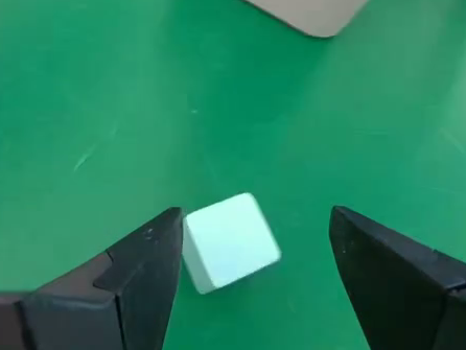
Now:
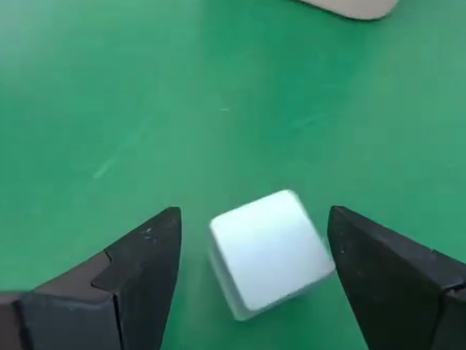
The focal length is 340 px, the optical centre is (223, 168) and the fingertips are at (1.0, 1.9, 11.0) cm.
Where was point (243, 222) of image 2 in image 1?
[213, 219]
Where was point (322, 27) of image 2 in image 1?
[281, 40]
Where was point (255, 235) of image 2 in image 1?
[222, 231]
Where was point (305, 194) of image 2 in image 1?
[259, 193]
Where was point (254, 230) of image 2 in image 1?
[222, 227]
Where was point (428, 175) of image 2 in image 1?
[356, 179]
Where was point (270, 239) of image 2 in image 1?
[234, 235]
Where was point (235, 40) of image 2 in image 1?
[202, 43]
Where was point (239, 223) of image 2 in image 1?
[210, 220]
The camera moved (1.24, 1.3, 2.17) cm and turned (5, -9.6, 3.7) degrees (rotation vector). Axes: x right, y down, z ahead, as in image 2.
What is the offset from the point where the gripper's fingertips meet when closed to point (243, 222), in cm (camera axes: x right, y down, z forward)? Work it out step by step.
Match in image 1: (213, 219)
Lens distortion: small
With the camera's turn undone = (213, 219) rotated by (-5, 9.6, -3.7) degrees = (275, 249)
Parallax in x = 275 - 243 = 32 px
Pixels from centre = 275 - 223 = 52 px
Depth = (focal length * move right - pixels from centre * move ahead) / parallax = (340 * 1.24 - 52 * 2.17) / 32 = (421.6 - 112.84) / 32 = 308.76 / 32 = 9.6 cm
Right of the camera = (x - centre x) * depth / focal length = (243 - 223) * 9.6 / 340 = 0.6 cm
Down from the camera = (y - centre y) * depth / focal length = (222 - 168) * 9.6 / 340 = 1.5 cm
From the fingertips = (right, down, depth) - fingertips = (0.6, 1.5, 9.6) - (1.0, 1.9, 11.0) = (-0.4, -0.4, -1.4) cm
Would closing now pinch that exact spot? yes
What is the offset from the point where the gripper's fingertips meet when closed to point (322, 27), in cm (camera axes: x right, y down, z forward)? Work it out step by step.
Match in image 1: (281, 40)
Lens distortion: small
With the camera's turn undone = (281, 40) rotated by (-5, 9.6, -3.7) degrees = (332, 63)
Parallax in y = 63 - 27 = 36 px
Pixels from centre = 63 - 168 = -105 px
Depth = (focal length * move down - pixels from centre * move ahead) / parallax = (340 * 1.3 - (-105) * 2.17) / 36 = (442 - (-227.85)) / 36 = 669.85 / 36 = 18.6 cm
Right of the camera = (x - centre x) * depth / focal length = (322 - 223) * 18.6 / 340 = 5.4 cm
Down from the camera = (y - centre y) * depth / focal length = (27 - 168) * 18.6 / 340 = -7.7 cm
From the fingertips = (right, down, depth) - fingertips = (5.4, -7.7, 18.6) - (1.0, 1.9, 11.0) = (4.4, -9.6, 7.6) cm
Would closing now pinch that exact spot? no
